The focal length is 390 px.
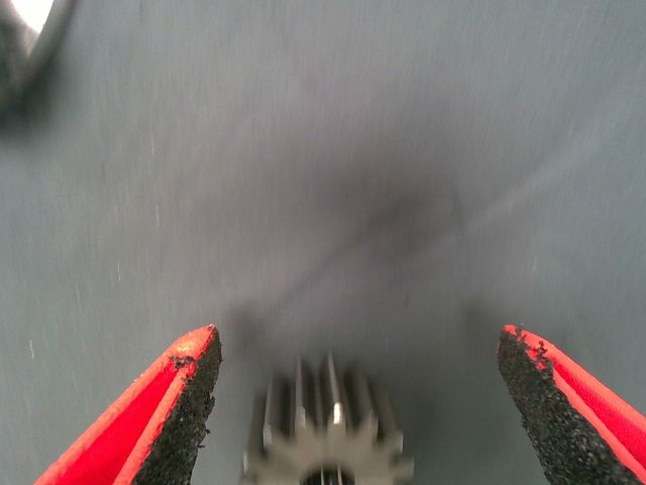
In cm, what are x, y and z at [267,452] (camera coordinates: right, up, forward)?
(-1.6, -5.5, 9.9)

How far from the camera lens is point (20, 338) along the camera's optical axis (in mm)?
119

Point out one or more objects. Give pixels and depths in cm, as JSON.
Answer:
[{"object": "larger gear", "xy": [325, 433], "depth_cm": 10.1}]

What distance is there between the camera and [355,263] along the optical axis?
4.86 inches

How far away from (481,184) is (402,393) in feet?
0.249

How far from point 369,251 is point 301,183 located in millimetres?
30

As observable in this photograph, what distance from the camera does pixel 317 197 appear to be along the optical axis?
0.118 metres

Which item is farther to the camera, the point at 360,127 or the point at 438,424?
the point at 438,424

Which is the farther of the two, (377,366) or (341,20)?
(377,366)

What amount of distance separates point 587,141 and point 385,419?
0.106 m

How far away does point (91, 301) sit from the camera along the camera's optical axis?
0.119 meters

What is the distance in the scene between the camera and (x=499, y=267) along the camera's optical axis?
0.128 m

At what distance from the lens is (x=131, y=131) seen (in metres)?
0.108

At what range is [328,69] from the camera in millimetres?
109

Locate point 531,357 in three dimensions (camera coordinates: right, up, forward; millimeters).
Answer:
(44, -26, 83)

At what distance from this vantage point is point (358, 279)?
12.5 cm

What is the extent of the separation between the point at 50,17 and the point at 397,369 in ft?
0.464
